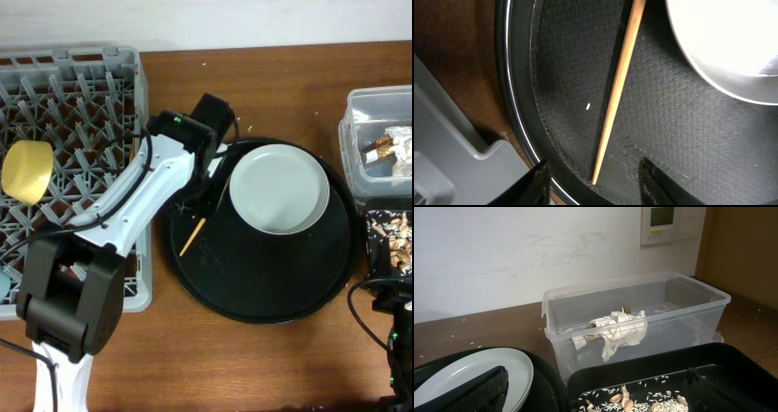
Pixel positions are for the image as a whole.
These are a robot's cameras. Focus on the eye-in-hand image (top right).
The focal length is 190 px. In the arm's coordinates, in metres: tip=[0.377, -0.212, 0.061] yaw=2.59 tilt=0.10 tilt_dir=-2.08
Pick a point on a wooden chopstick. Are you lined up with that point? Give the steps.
Wooden chopstick: at (619, 85)
Where the gripper would land: (596, 114)
Offset right in the image ≈ 0.018 m
Offset up in the image ≈ 0.026 m
Image right, in the arm's axes = (cos(yaw), sin(yaw)) = (cos(2.59), sin(2.59)) = (-0.852, 0.524)
Image up, in the arm's axes = (-sin(yaw), cos(yaw)) = (-0.524, -0.852)
Move = offset right × image right + offset up × image up = 0.018 × (-0.852, 0.524) + 0.026 × (-0.524, -0.852) = (-0.029, -0.013) m
Goal = tip + move = (0.377, -0.212) + (-0.029, -0.013) = (0.348, -0.225) m
Distance to move = √((-0.029)² + (-0.013)²) = 0.032 m
Lined up (within 0.02 m)? 0.032 ≥ 0.02, so no
